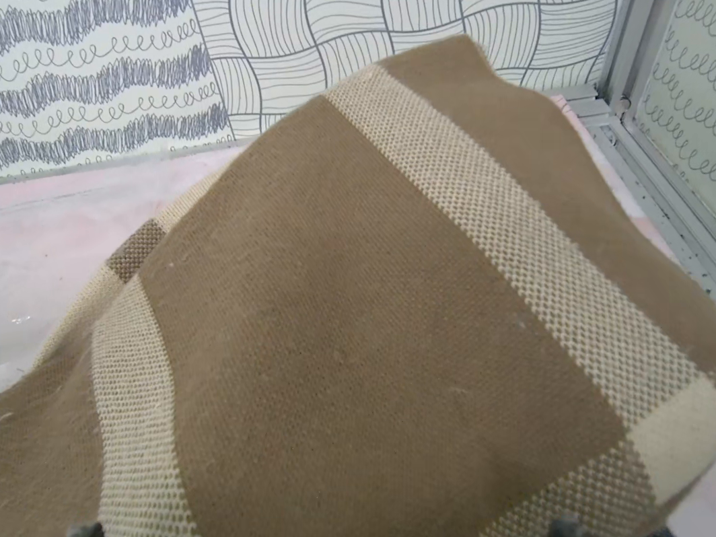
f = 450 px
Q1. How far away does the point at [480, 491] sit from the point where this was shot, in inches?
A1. Estimated at 4.5 inches.

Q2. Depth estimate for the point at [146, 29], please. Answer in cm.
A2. The depth is 40.6 centimetres.

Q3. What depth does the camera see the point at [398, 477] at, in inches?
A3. Maybe 4.5 inches.

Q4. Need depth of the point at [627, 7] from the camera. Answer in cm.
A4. It's about 43.7 centimetres away.

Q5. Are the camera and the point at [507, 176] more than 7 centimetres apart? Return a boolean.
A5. True

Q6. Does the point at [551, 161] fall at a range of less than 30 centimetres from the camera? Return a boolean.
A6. True

